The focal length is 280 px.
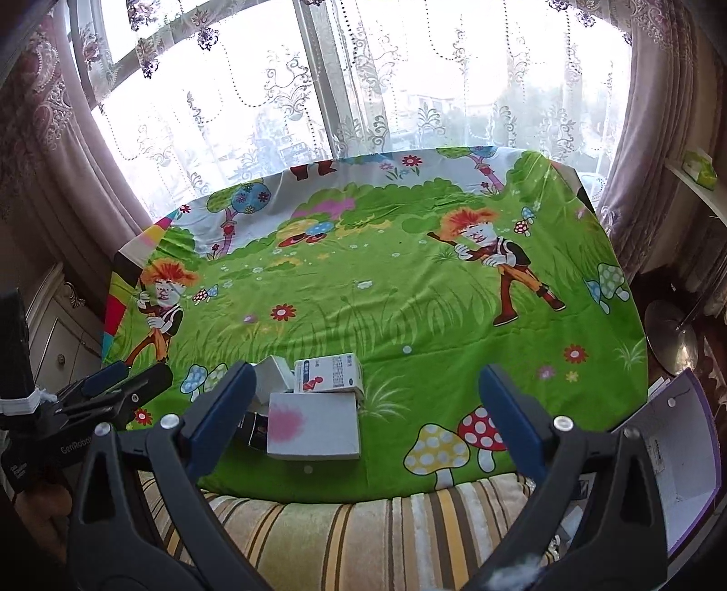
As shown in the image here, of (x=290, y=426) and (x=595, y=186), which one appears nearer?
(x=290, y=426)

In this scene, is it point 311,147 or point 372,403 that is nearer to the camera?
point 372,403

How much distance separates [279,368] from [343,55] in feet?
2.137

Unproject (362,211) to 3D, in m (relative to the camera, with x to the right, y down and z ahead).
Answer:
(-0.010, -0.141, 0.543)

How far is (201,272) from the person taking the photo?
0.509m

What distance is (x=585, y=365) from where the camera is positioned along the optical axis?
0.251 metres

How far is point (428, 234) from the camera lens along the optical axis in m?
0.462

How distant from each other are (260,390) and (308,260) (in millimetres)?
253

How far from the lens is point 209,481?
9.02 inches

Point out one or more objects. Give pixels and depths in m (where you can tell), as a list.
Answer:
- bright green cartoon-printed cloth [409,318]: 0.352 m
- purple-edged open box [672,459]

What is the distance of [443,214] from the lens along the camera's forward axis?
1.635ft

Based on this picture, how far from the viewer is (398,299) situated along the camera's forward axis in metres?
0.375

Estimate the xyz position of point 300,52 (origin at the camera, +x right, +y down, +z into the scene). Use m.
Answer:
(-0.159, -0.545, 0.482)

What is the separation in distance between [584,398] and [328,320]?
1.118 feet

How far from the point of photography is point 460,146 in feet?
2.033

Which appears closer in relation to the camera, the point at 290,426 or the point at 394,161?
the point at 290,426

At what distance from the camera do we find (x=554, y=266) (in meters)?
0.357

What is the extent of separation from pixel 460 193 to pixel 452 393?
0.404 metres
